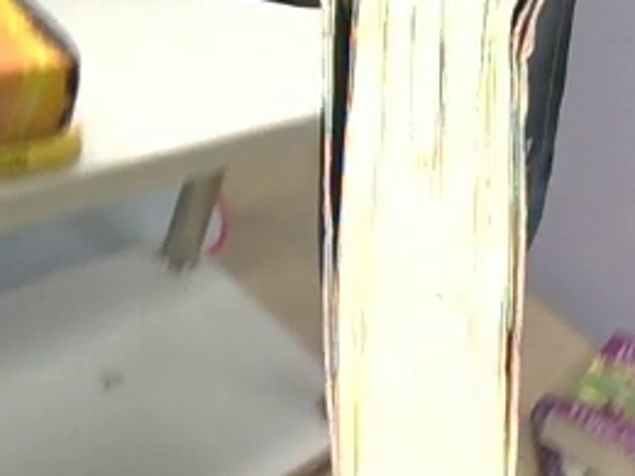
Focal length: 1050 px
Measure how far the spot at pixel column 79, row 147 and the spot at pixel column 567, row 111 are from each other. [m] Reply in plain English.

Straight-line distance, the spot at pixel column 79, row 147 to the spot at pixel column 567, row 111: 0.669 m.

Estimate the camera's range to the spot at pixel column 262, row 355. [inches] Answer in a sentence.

The z-distance from the camera to the spot at pixel column 262, row 355 is 27.5 in.

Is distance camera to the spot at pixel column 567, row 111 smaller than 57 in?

Yes

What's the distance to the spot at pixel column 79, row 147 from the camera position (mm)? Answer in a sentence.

The estimated depth of the spot at pixel column 79, row 147 from the camera is 314 mm.

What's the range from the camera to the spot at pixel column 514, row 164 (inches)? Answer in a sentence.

Seen from the camera, the spot at pixel column 514, row 164 lies at a depth of 4.9 in.

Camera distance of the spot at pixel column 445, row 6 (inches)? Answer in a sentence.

The spot at pixel column 445, row 6 is at a depth of 5.4 in.

